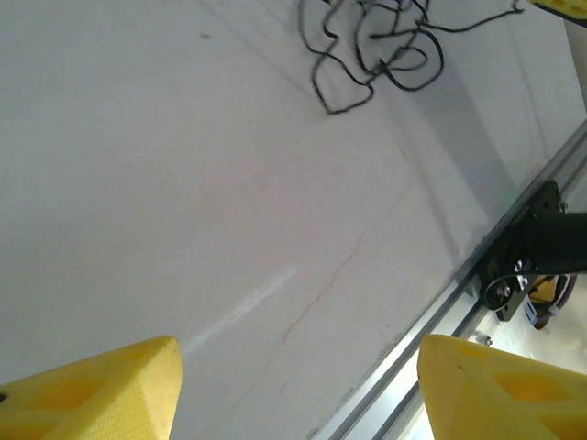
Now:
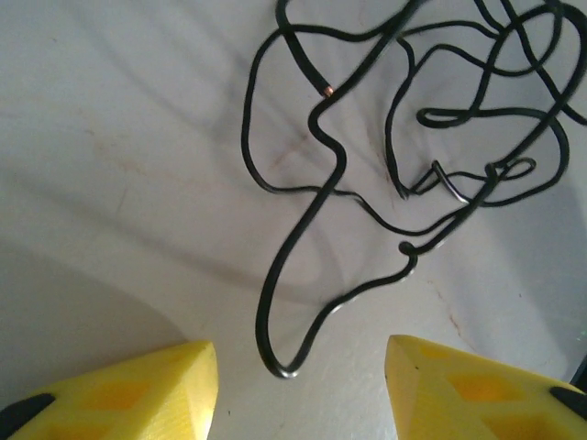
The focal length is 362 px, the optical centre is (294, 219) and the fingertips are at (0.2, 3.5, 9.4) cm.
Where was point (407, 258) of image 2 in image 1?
[368, 94]
